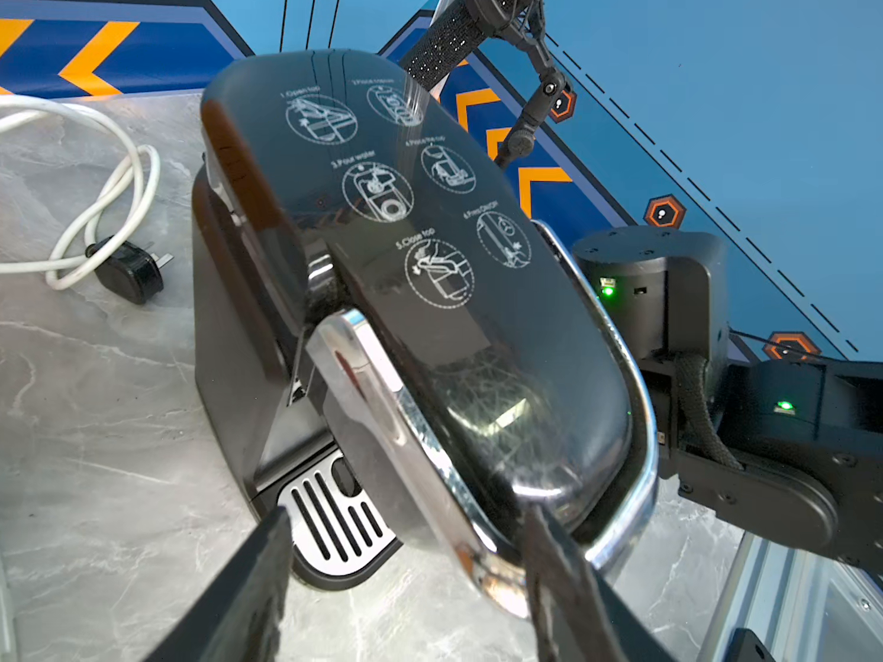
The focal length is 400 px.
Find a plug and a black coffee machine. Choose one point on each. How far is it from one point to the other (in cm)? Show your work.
Plug: at (126, 273), depth: about 28.4 cm
Black coffee machine: at (438, 362), depth: about 10.9 cm
Offset across the image: about 21.2 cm
Depth offset = 28.4 - 10.9 = 17.5 cm
Total distance = sqrt(offset across the image^2 + depth offset^2) = sqrt(21.2^2 + 17.5^2) = 27.5 cm
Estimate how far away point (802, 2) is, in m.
0.367
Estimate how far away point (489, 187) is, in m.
0.148
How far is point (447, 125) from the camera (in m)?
0.160
